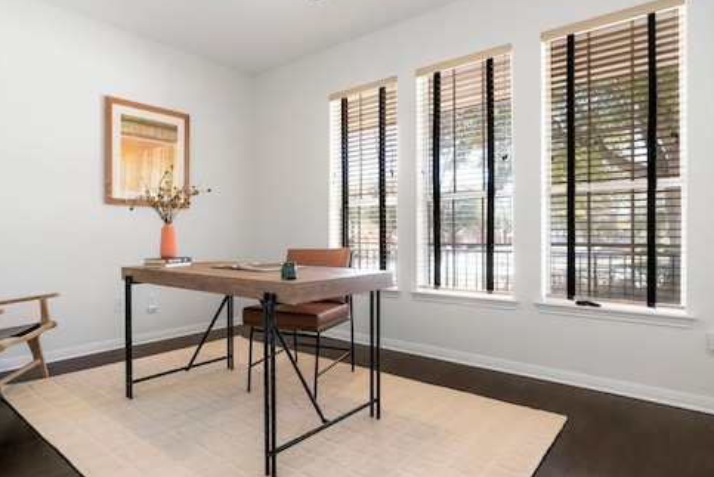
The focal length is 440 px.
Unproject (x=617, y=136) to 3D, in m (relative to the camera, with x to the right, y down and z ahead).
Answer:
(1.67, -0.66, 2.98)

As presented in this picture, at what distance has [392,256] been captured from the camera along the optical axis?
4037 mm

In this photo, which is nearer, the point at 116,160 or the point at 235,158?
the point at 116,160

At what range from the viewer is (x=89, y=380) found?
2908 mm

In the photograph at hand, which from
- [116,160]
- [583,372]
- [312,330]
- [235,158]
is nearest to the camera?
[312,330]

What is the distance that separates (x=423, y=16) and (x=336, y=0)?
0.76 meters

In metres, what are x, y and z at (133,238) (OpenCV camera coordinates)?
(-2.05, 0.00, 3.90)

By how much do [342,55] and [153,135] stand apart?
1.96 m

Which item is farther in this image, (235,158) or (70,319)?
(235,158)

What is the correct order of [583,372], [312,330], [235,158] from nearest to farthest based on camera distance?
1. [312,330]
2. [583,372]
3. [235,158]

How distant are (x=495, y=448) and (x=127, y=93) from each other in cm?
394

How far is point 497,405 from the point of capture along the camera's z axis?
268cm

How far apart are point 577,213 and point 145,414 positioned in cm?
299

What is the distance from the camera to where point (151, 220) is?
4050 millimetres

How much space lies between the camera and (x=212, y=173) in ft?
15.1

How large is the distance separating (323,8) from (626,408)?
138 inches

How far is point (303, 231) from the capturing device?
4591 mm

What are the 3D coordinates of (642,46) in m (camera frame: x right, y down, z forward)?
(1.77, -1.21, 2.88)

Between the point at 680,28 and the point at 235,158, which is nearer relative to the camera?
the point at 680,28

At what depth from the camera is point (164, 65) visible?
13.6ft

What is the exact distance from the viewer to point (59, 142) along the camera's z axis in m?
3.40

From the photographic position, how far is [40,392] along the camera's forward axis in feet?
8.74

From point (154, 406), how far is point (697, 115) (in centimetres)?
354
